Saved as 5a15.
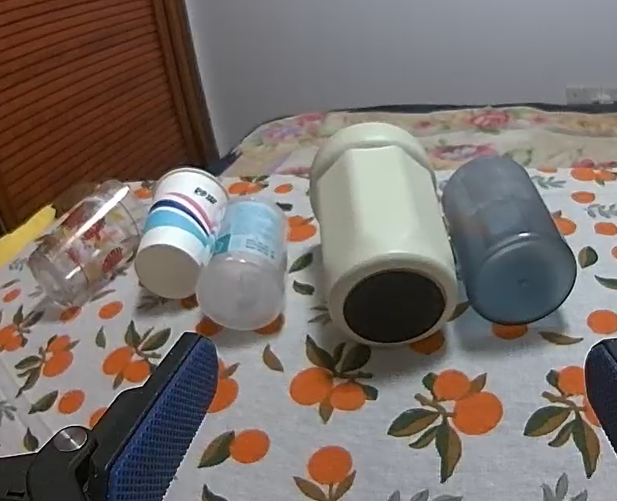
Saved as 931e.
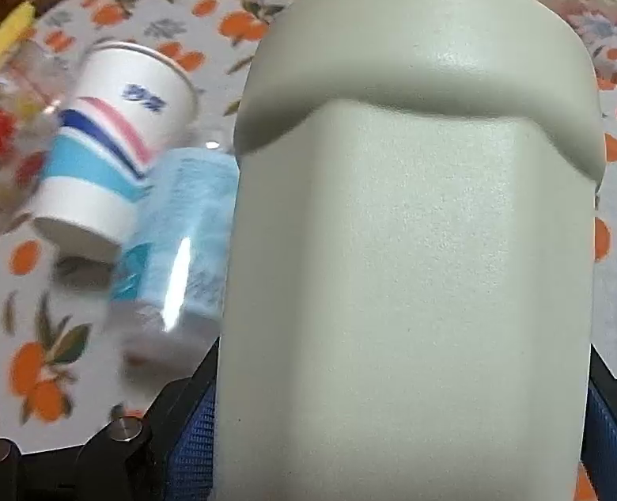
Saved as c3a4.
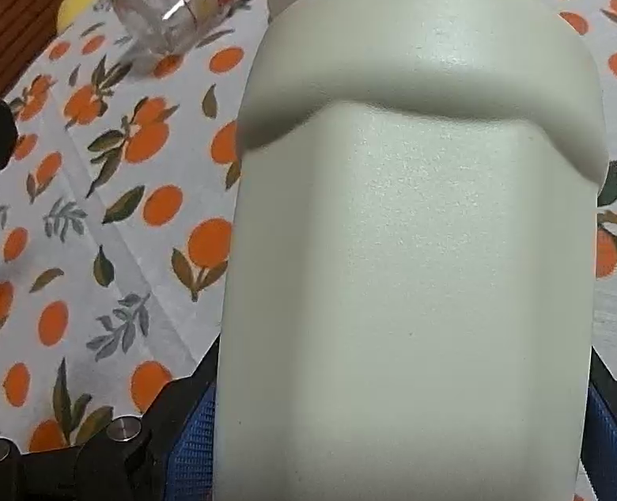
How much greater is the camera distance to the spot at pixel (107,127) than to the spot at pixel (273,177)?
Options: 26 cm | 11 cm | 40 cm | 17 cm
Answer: 17 cm
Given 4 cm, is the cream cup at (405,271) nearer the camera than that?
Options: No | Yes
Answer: No
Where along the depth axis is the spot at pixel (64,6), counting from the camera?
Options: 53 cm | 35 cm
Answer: 53 cm
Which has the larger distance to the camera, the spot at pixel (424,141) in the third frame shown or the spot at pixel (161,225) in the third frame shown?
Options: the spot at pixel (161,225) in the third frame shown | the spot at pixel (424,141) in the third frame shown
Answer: the spot at pixel (161,225) in the third frame shown
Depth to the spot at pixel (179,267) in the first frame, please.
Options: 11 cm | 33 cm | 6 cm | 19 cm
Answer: 33 cm
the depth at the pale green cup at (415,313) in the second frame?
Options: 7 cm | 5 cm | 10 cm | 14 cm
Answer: 7 cm
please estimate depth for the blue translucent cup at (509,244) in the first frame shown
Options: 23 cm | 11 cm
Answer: 23 cm
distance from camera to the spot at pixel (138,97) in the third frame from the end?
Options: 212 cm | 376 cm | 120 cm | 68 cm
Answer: 120 cm
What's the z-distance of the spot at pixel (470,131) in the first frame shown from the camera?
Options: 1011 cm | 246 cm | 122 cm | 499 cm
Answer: 122 cm
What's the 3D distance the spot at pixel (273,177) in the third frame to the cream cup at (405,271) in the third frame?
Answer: 3 cm
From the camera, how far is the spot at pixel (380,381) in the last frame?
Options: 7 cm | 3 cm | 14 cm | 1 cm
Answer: 7 cm
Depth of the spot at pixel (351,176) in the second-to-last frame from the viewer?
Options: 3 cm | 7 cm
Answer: 7 cm
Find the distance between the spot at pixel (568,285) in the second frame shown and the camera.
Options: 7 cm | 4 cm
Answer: 7 cm
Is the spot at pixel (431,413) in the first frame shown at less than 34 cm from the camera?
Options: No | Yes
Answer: Yes
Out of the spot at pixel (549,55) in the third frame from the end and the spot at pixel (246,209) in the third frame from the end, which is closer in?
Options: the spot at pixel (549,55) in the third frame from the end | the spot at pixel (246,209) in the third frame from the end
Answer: the spot at pixel (246,209) in the third frame from the end
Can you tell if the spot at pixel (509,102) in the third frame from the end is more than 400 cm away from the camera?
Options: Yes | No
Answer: No
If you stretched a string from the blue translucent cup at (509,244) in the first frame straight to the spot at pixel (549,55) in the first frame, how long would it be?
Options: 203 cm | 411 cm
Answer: 203 cm
